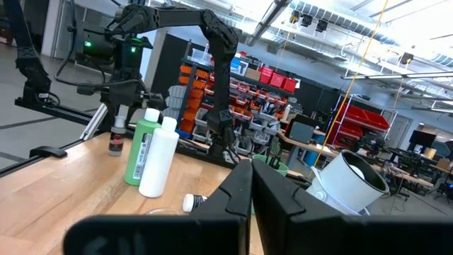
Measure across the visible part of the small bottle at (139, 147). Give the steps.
Actual size ≈ 16.6 cm
Edges: (127, 182), (154, 109)
Size in pixels = sqrt((154 - 127)^2 + (182 - 109)^2) = 78 px
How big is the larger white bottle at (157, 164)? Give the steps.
Actual size ≈ 16.6 cm
Edges: (148, 197), (170, 118)
Size in pixels = sqrt((170 - 148)^2 + (197 - 118)^2) = 82 px
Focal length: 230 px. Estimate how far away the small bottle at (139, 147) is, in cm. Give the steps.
Depth = focal length * actual size / size in pixels = 230 * 16.6 / 78 = 48.9 cm
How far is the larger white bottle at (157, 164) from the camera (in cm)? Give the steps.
Depth = focal length * actual size / size in pixels = 230 * 16.6 / 82 = 46.6 cm
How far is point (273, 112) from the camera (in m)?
2.368
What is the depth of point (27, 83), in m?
0.691
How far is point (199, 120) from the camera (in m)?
2.432
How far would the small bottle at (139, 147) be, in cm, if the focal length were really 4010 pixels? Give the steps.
Depth = focal length * actual size / size in pixels = 4010 * 16.6 / 78 = 853.4 cm
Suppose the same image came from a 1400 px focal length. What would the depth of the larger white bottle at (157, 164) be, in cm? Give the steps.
Depth = focal length * actual size / size in pixels = 1400 * 16.6 / 82 = 283.4 cm
